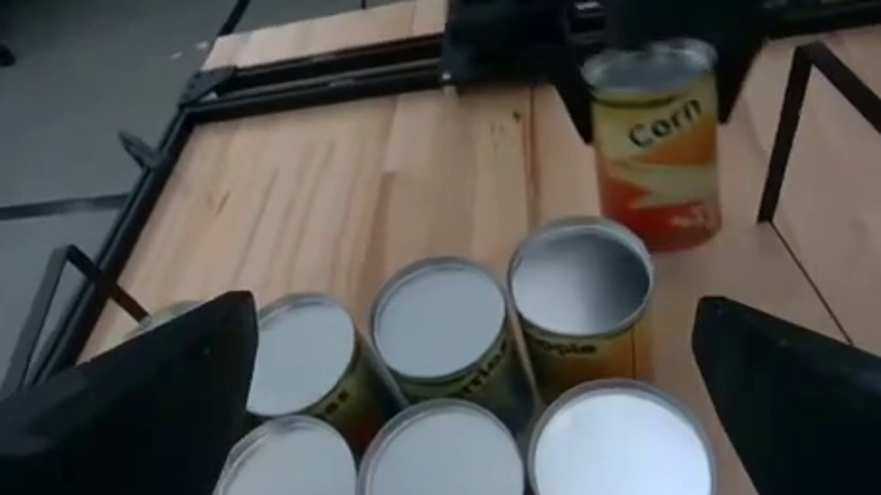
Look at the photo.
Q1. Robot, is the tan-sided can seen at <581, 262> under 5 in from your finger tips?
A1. no

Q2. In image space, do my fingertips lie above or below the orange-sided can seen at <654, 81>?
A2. The fingertips appear below the orange-sided can seen at <654, 81> in the image.

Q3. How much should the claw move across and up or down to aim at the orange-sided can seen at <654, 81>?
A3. Approximately 3.8 in to the right and 0.6 in up.

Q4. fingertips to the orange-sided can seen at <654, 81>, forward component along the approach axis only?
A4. 8.5 in.

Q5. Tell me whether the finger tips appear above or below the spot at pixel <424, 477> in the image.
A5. In the image, the finger tips are above the spot at pixel <424, 477>.

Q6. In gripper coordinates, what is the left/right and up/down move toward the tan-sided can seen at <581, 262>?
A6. The in-plane displacement from the gripper axis to the tan-sided can seen at <581, 262> amounts to 2.4 in to the right and 2.6 in down.

